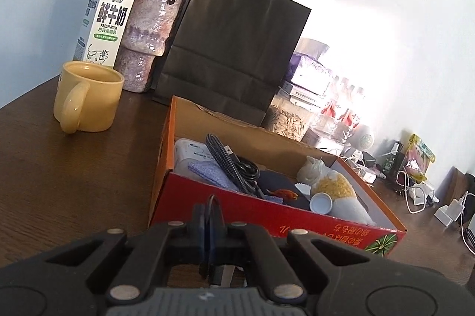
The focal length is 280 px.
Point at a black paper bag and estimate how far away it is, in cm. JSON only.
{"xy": [239, 32], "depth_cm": 56.5}
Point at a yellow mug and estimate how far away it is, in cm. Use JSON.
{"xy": [89, 89], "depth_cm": 33.2}
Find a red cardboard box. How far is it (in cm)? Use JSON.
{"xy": [174, 194], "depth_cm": 22.4}
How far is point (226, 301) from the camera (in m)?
0.056
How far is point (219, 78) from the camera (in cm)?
59.9
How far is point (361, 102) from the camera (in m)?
0.736
